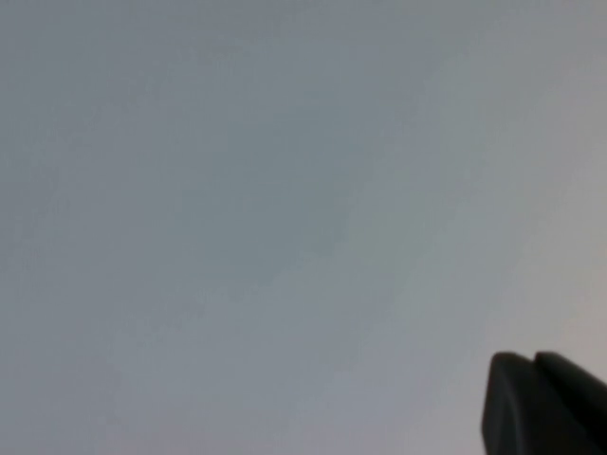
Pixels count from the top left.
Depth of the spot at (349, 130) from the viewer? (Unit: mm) I'd say 491 mm.
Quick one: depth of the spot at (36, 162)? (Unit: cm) 47.5 cm, roughly.
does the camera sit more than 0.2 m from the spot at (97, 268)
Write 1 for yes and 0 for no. 1
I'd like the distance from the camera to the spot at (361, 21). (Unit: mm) 468 mm from the camera.
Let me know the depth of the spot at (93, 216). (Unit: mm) Its depth is about 489 mm.
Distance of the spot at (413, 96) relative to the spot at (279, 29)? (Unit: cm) Around 12.5 cm, point to point.
